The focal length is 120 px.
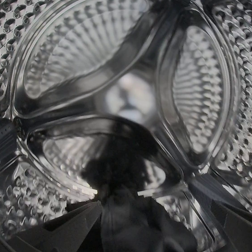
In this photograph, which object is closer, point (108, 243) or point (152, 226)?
point (108, 243)

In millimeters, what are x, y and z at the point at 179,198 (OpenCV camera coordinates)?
(127, 177, 232)

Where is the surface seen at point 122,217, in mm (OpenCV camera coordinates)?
(-11, 126, 134)

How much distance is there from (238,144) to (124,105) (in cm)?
24.9

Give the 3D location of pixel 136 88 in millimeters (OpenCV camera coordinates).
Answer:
(15, -58, 182)

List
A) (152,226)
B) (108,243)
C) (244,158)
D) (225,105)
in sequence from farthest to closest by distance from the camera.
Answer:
(225,105) > (244,158) > (152,226) > (108,243)

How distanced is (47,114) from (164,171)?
27.5 centimetres

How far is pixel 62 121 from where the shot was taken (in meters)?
0.210

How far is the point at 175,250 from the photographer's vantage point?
0.238ft

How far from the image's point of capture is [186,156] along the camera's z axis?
0.236 metres

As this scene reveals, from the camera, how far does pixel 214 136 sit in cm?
23.8

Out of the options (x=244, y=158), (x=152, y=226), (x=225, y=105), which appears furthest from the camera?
(x=225, y=105)

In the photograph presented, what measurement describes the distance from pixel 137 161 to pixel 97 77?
183mm

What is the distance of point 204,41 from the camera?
0.197 m

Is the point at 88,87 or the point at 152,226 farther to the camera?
the point at 88,87

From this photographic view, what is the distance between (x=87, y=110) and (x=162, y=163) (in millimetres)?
187

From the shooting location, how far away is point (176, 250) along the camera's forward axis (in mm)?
73

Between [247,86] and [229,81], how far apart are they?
5.0 centimetres

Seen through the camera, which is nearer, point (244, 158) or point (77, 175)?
point (244, 158)

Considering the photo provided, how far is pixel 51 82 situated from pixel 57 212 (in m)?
0.231

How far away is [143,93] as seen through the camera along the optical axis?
0.185 meters

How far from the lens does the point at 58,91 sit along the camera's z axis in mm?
199

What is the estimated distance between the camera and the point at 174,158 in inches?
9.25
